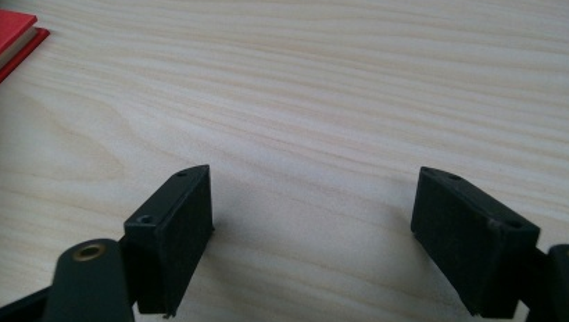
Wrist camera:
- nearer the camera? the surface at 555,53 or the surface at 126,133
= surface at 126,133
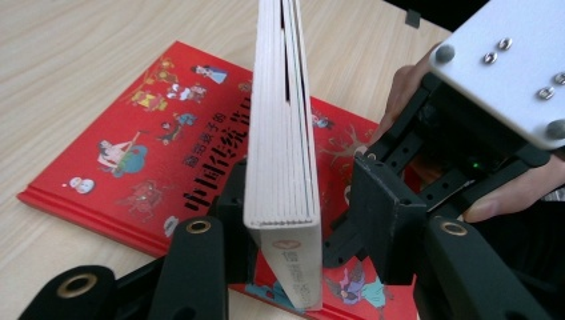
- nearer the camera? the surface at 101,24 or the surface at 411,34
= surface at 101,24
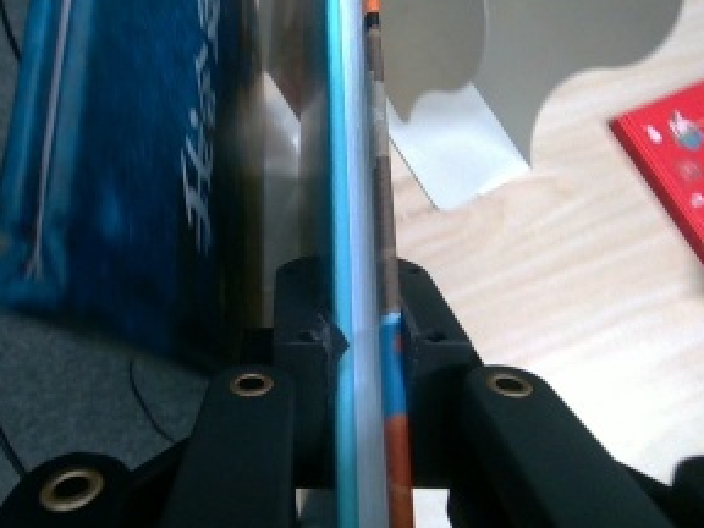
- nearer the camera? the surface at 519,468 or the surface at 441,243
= surface at 519,468
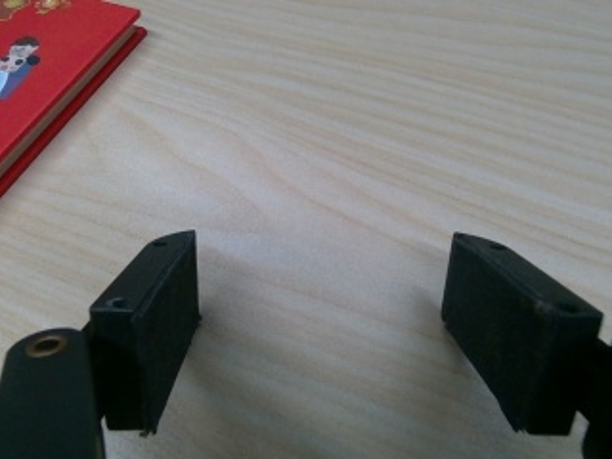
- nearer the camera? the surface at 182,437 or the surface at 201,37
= surface at 182,437
